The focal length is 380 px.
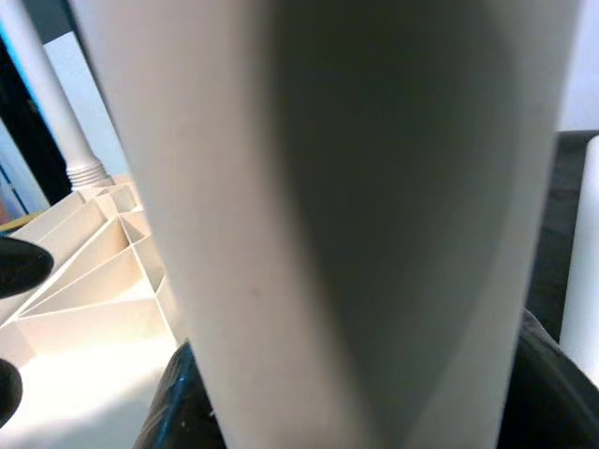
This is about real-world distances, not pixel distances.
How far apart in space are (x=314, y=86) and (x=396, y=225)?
0.060 feet

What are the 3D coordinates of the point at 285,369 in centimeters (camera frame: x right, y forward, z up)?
(-0.2, 5.1, -2.0)

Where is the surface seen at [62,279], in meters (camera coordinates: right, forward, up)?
(-0.183, 0.290, -0.046)

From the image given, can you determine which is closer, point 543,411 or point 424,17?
point 424,17

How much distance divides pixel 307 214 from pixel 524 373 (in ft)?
0.16

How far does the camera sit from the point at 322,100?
0.131 feet

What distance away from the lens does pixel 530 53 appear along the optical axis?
0.04m

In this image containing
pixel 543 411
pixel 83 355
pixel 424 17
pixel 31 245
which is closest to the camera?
pixel 424 17

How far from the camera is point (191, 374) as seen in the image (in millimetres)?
65

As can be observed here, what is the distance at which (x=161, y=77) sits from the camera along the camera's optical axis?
0.142 ft

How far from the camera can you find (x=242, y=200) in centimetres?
4.5

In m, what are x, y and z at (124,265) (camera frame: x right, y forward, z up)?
(-0.140, 0.302, -0.036)

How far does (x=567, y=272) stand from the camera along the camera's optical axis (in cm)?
27.6

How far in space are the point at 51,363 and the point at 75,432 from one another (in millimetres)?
66

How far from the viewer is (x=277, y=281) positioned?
47 millimetres

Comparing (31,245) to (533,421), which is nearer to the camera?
(533,421)

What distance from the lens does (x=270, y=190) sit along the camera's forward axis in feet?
0.14

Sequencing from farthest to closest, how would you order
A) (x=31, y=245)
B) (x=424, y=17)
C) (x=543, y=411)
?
(x=31, y=245) > (x=543, y=411) > (x=424, y=17)

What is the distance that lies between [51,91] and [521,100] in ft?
1.86

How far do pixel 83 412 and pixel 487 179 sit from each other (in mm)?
220

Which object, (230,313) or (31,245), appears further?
(31,245)

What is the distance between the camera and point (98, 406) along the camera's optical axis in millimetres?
193

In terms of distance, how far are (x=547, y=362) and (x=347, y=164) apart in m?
0.05
